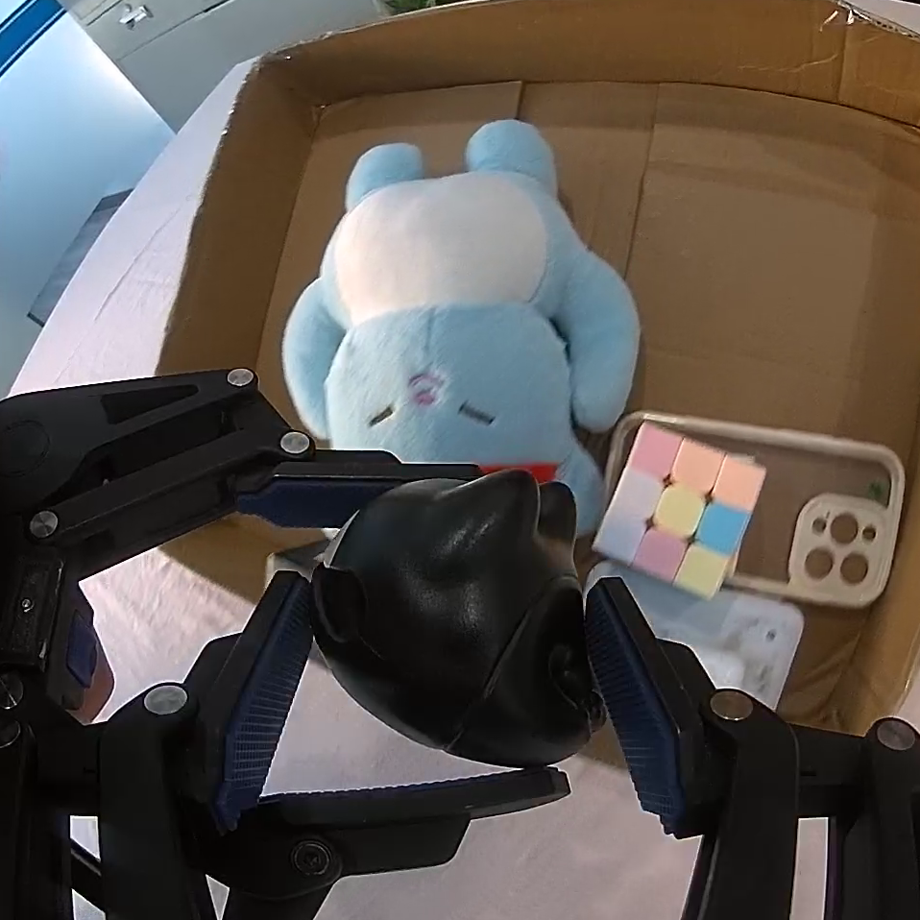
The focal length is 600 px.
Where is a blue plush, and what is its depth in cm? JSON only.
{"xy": [460, 322], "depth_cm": 24.0}
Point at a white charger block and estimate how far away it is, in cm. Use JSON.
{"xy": [759, 627], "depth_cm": 22.3}
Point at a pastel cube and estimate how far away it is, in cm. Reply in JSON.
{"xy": [679, 520], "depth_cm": 21.7}
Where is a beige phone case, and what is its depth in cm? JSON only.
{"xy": [838, 544], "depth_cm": 22.9}
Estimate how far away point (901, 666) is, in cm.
16.0
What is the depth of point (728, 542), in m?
0.207
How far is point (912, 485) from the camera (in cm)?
20.8
